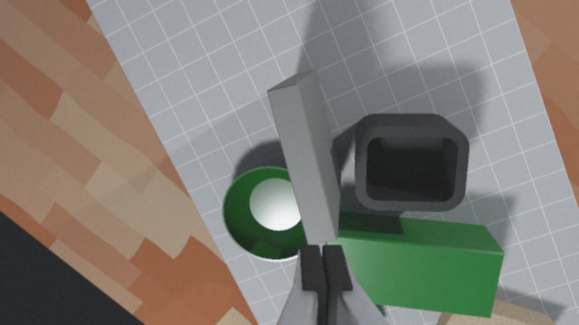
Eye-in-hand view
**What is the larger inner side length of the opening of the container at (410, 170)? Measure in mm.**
62 mm

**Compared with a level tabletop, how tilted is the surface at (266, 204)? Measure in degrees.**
0°

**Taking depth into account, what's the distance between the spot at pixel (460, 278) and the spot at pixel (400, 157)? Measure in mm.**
105 mm

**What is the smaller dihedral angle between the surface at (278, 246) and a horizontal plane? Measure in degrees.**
54°

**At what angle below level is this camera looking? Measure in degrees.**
72°

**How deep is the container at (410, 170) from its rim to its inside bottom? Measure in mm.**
49 mm

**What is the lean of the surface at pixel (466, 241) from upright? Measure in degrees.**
0°

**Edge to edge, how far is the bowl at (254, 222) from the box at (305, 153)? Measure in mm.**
4 mm

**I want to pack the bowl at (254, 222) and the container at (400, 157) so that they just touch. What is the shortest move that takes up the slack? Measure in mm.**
33 mm

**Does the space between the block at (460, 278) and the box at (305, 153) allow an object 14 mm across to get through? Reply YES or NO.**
YES

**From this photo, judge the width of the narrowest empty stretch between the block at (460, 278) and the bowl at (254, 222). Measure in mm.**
4 mm

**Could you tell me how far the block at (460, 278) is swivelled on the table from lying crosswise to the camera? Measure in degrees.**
3°

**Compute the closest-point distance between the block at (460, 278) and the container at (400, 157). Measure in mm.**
26 mm

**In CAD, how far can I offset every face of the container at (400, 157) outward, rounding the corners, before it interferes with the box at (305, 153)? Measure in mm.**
12 mm

